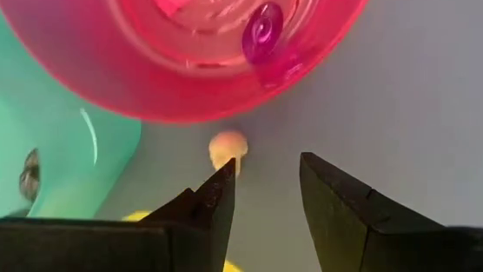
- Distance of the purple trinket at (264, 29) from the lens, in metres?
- 0.116 metres
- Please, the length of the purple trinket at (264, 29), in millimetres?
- 25 millimetres
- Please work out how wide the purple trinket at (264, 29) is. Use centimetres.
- 1.4 centimetres
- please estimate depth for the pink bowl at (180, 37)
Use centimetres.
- 12.2 centimetres
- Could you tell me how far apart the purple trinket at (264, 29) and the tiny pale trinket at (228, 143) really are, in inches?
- 2.0 inches
